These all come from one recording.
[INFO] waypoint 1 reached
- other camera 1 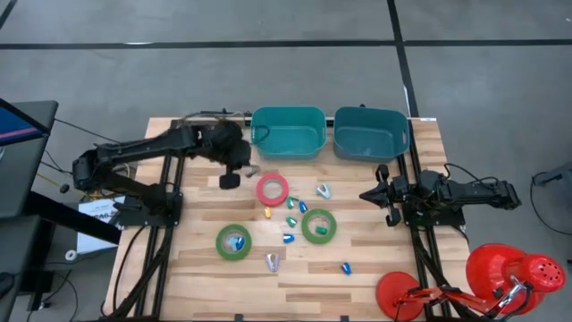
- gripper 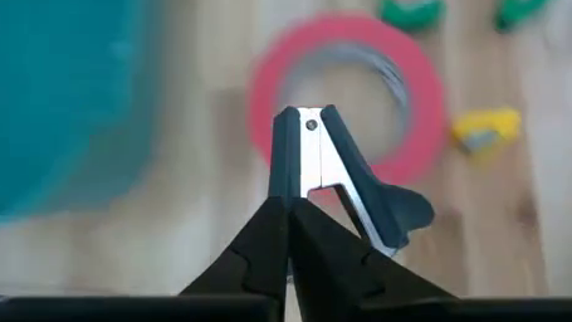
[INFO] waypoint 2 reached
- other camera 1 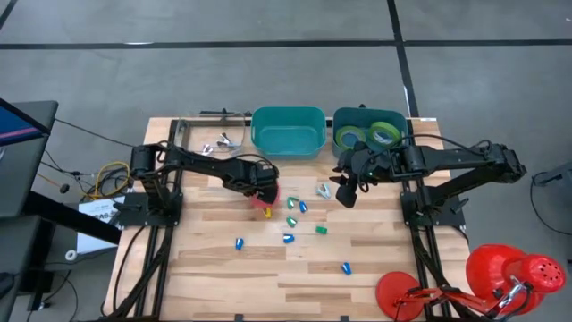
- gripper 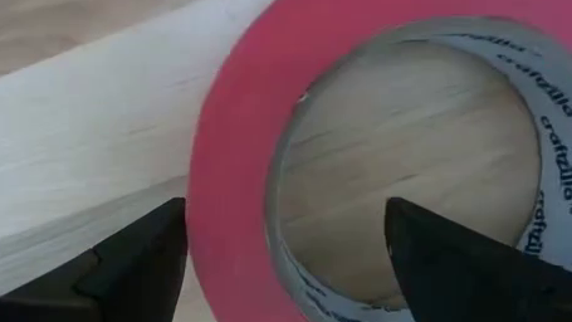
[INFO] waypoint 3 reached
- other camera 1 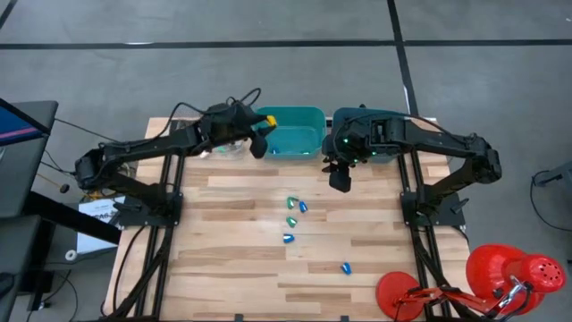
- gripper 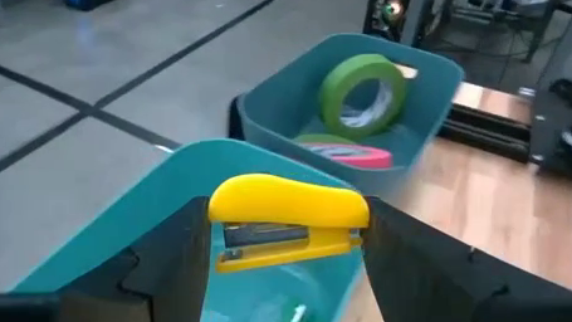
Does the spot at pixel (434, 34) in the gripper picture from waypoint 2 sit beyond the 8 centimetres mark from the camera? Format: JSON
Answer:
{"result": true}
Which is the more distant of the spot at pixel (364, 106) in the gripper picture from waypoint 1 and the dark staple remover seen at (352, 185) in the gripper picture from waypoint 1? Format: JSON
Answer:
{"result": "spot at pixel (364, 106) in the gripper picture from waypoint 1"}
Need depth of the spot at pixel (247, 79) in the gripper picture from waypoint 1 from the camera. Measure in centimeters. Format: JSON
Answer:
{"result_cm": 28.3}
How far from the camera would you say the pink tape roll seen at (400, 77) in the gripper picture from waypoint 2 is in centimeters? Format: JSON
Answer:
{"result_cm": 11.5}
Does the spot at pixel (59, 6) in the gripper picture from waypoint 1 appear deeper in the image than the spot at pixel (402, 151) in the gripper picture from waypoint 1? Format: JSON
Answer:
{"result": true}
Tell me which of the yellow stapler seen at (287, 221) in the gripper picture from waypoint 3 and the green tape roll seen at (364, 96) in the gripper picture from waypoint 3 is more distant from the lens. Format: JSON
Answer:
{"result": "green tape roll"}
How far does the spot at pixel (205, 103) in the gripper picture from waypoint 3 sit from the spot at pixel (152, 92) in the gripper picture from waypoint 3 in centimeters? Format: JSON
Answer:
{"result_cm": 31.7}
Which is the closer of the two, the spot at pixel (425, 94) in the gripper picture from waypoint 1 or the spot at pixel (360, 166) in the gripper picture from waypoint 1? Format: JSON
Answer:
{"result": "spot at pixel (360, 166) in the gripper picture from waypoint 1"}
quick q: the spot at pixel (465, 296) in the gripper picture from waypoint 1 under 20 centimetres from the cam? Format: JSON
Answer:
{"result": false}
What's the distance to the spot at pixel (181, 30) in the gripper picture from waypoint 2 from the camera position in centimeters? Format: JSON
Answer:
{"result_cm": 10.8}
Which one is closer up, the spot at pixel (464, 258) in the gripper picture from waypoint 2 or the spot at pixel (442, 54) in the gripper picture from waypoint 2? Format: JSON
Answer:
{"result": "spot at pixel (464, 258) in the gripper picture from waypoint 2"}
